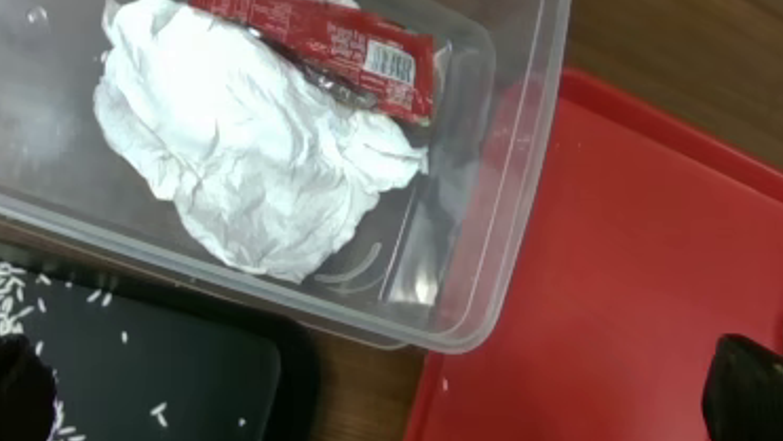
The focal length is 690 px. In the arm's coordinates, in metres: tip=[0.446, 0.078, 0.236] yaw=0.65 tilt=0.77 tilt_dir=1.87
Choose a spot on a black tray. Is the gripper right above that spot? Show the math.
Black tray: pixel (216, 357)
Spot straight below the gripper: (206, 326)
Gap right in the picture ~ 0.006 m
Gap up in the picture ~ -0.014 m
Picture right, in the arm's axes = (cos(yaw), sin(yaw)) = (cos(0.65), sin(0.65)) = (0.796, 0.605)
Picture up, in the arm's axes = (-sin(yaw), cos(yaw)) = (-0.605, 0.796)
Move = gap right * picture right + gap up * picture up = 0.006 * (0.796, 0.605) + (-0.014) * (-0.605, 0.796) = (0.013, -0.008) m
Goal = tip + move = (0.446, 0.078) + (0.013, -0.008) = (0.459, 0.070) m
Length of the move = sqrt(0.013**2 + (-0.008)**2) = 0.015 m
Lined up (within 0.02 m)? 0.015 < 0.02, so yes
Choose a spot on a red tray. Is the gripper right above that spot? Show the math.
Red tray: pixel (684, 245)
Spot straight below the gripper: (206, 326)
Gap right in the picture ~ 0.284 m
Gap up in the picture ~ 0.048 m
Picture right, in the arm's axes = (cos(yaw), sin(yaw)) = (cos(0.65), sin(0.65)) = (0.796, 0.605)
Picture up, in the arm's axes = (-sin(yaw), cos(yaw)) = (-0.605, 0.796)
Move = gap right * picture right + gap up * picture up = 0.284 * (0.796, 0.605) + 0.048 * (-0.605, 0.796) = (0.197, 0.210) m
Goal = tip + move = (0.446, 0.078) + (0.197, 0.210) = (0.643, 0.288) m
Length of the move = sqrt(0.197**2 + 0.210**2) = 0.288 m
Lined up (within 0.02 m)? 0.288 >= 0.02, so no
